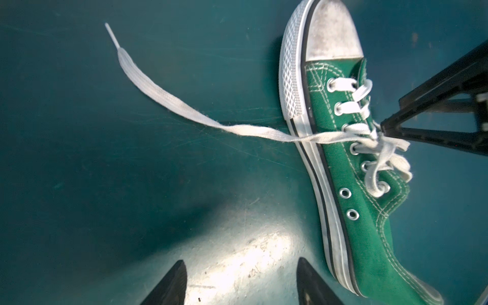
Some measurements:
Input: Please state the horizontal and vertical adjustment that aligns the gripper's axis with the sneaker near (360, 187).
Output: 9.6 cm to the right / 1.2 cm up.
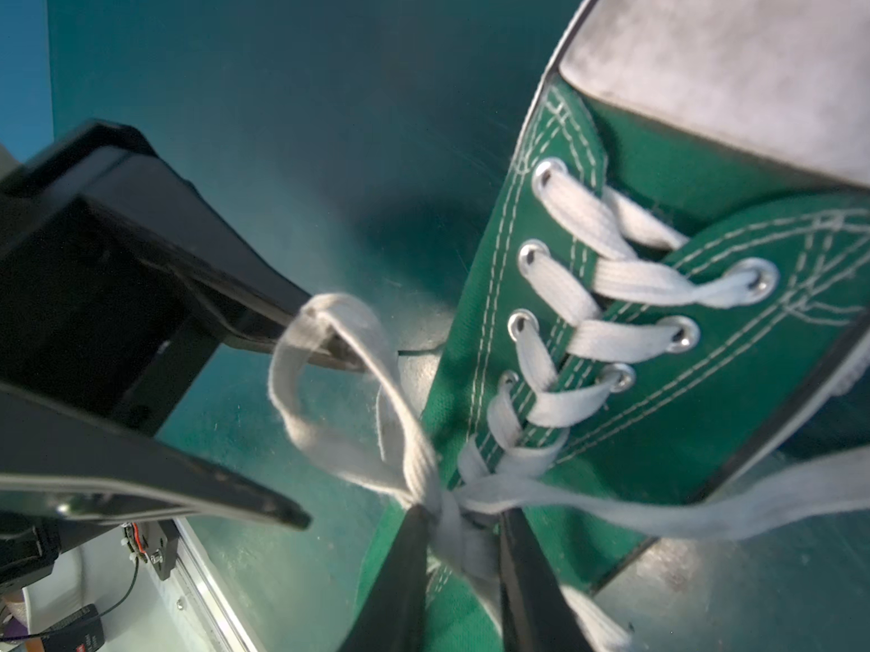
Input: Please state the horizontal and vertical adjustment that aligns the gripper's axis with the green sneaker near (739, 207).
Output: 5.4 cm to the right / 7.1 cm up.
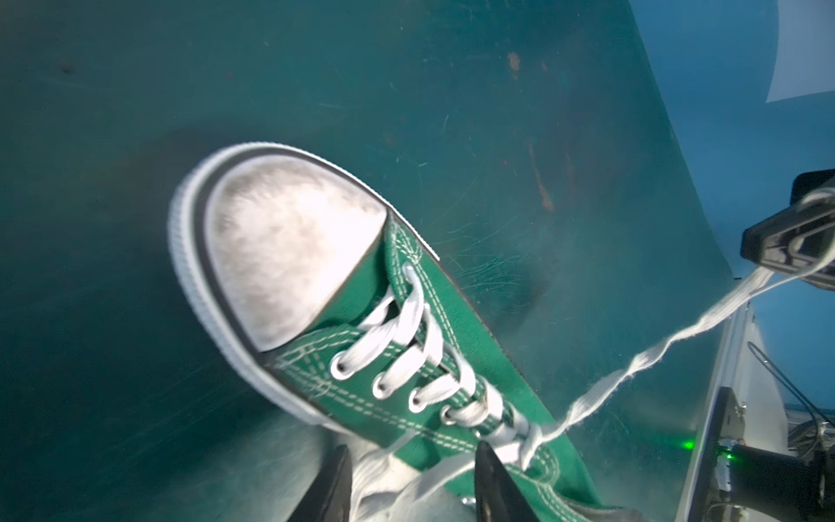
Input: Please state the horizontal and vertical adjustment that aligns the gripper's axis with the small green canvas sneaker near (328, 305).
Output: 2.7 cm to the left / 3.7 cm up.
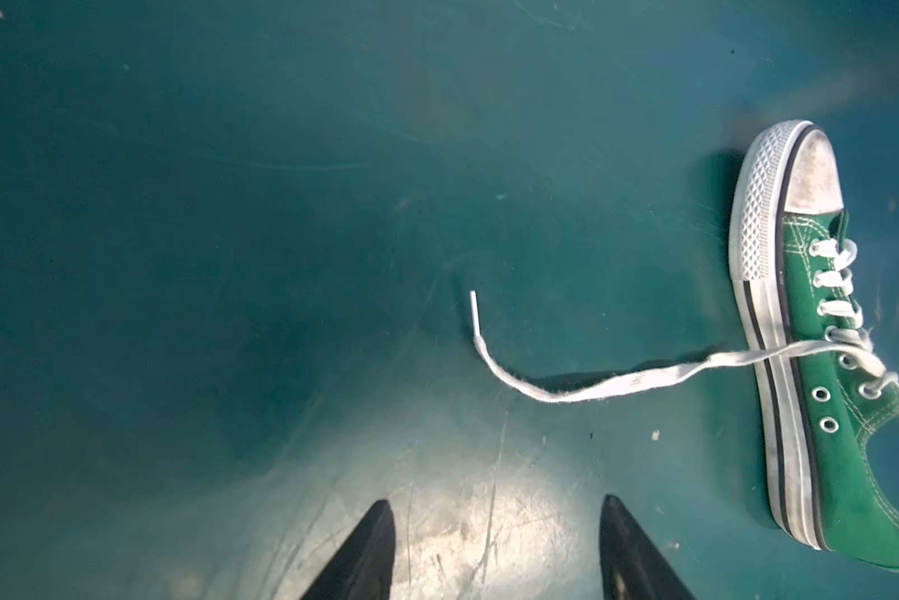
Input: Please state the horizontal and vertical adjustment that aligns the gripper's axis with the ribbed white sole near (755, 246).
Output: 15.9 cm to the right / 0.7 cm up.
